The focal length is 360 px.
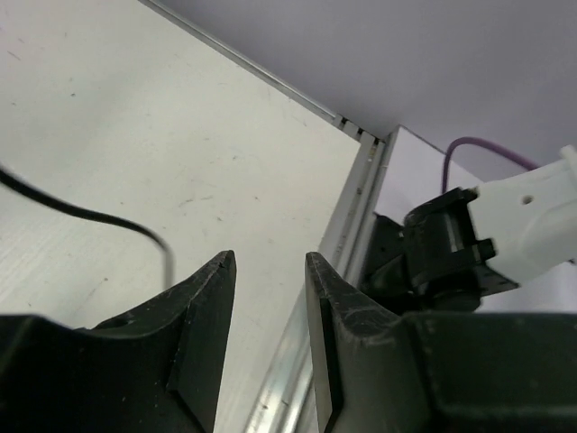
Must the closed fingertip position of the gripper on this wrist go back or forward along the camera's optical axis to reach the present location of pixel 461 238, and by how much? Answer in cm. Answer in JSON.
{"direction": "forward", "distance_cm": 11.1}

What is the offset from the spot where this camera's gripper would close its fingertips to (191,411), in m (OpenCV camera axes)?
(-0.017, 0.030, -0.064)

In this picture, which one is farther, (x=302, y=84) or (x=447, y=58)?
(x=302, y=84)

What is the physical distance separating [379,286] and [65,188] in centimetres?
30.8

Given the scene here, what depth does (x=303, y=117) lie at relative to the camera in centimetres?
49.4

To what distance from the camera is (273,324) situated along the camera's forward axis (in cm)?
32.3

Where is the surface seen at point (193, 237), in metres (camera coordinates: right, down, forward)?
(-0.084, 0.017, 0.337)

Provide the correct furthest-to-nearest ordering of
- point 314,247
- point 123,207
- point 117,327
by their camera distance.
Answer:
point 314,247 > point 123,207 > point 117,327

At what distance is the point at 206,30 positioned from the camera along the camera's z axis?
0.533m

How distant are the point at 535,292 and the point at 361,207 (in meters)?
0.280

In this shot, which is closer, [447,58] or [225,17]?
[447,58]

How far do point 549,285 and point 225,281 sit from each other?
563 millimetres

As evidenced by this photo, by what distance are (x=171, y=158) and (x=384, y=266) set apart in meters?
0.249

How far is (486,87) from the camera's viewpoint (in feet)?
1.515

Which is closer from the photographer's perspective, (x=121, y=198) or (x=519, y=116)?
(x=121, y=198)

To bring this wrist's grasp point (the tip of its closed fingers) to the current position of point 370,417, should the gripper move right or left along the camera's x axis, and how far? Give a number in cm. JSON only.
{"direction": "right", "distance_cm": 1.9}

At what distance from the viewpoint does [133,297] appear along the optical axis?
289 millimetres

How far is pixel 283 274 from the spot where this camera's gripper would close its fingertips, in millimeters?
207

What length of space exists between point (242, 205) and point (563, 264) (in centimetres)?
52.3

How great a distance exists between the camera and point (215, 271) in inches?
4.60

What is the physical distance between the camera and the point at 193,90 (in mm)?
438

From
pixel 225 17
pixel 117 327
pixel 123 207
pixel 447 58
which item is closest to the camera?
pixel 117 327

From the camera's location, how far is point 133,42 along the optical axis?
1.450ft

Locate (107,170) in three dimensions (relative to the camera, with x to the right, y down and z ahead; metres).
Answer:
(-0.167, -0.047, 0.339)

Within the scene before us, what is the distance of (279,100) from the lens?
1.623 ft

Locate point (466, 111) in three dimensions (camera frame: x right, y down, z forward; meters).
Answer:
(0.259, -0.152, 0.492)

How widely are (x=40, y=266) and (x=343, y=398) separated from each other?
0.951 feet
